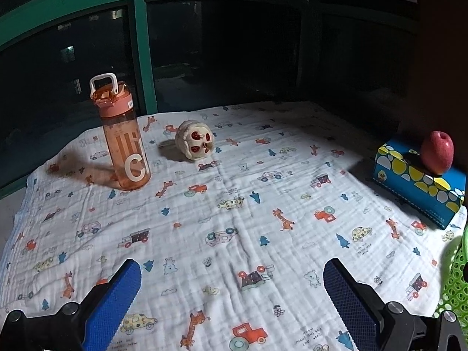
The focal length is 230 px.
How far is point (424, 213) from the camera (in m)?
0.352
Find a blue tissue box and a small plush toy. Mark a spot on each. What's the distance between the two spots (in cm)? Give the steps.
Blue tissue box: pixel (404, 160), depth: about 36.0 cm
Small plush toy: pixel (195, 139), depth: about 47.2 cm
Difference in the image plane: about 43.4 cm
Depth difference = 47.2 - 36.0 = 11.2 cm
Distance = sqrt(difference in the image plane^2 + depth difference^2) = sqrt(43.4^2 + 11.2^2) = 44.8 cm
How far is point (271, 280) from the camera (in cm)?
28.8
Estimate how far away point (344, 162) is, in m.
0.503
